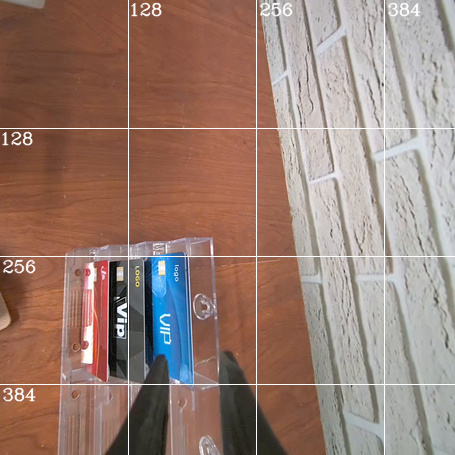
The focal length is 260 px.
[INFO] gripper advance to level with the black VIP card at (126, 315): 8.6 centimetres
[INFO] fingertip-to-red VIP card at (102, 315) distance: 14.1 centimetres
